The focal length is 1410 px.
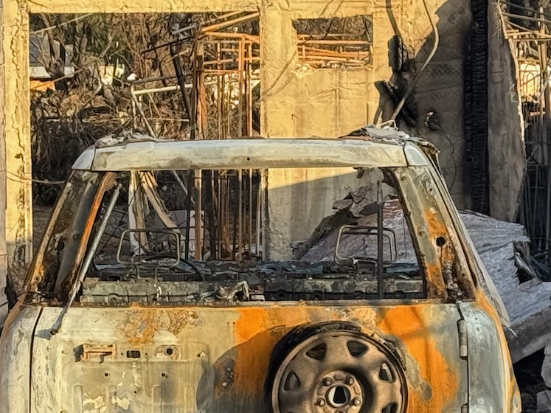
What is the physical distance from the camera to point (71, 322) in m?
5.38

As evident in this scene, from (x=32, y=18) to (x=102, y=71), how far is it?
4.32ft

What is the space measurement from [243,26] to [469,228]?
18.3 feet

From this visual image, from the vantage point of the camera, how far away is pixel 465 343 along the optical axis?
5.33m

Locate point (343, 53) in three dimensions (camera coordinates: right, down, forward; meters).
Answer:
(0.64, -1.44, 13.39)

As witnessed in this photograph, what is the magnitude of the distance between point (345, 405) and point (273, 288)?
1409 millimetres

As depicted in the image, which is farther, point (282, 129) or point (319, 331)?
point (282, 129)

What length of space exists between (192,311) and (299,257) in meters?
5.17

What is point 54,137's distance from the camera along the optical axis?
19.9 m

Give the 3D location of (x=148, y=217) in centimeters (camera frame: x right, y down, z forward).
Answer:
(-126, 11, 1398)

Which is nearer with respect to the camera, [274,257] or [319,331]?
[319,331]

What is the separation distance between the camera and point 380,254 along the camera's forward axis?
5.60 metres

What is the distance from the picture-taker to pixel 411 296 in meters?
5.85

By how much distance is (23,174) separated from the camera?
11.3 m

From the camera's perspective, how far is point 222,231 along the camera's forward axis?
12125mm

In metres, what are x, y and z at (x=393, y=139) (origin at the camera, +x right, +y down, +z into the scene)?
(0.50, -0.29, 6.03)

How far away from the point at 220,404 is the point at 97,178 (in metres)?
1.11

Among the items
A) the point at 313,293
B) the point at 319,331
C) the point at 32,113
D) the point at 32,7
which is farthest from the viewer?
the point at 32,113

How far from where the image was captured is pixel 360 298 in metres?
6.21

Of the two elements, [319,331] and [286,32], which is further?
[286,32]

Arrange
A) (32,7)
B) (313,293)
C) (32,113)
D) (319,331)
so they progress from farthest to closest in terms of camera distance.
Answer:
(32,113), (32,7), (313,293), (319,331)

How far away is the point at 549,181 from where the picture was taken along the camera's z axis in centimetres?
1467

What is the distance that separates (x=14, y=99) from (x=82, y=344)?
20.5ft
